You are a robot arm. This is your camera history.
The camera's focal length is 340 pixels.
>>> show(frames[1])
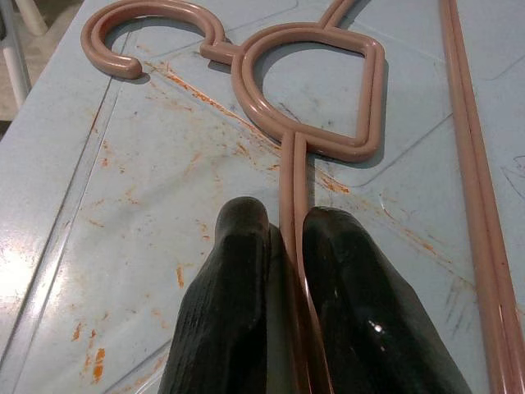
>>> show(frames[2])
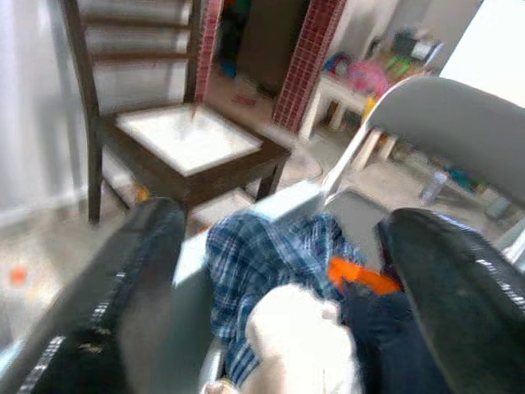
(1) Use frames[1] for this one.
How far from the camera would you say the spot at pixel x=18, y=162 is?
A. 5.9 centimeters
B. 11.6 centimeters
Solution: B
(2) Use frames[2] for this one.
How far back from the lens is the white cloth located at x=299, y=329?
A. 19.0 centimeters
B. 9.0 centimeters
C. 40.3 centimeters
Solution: A
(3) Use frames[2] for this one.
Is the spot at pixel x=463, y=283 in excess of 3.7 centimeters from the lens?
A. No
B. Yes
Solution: B
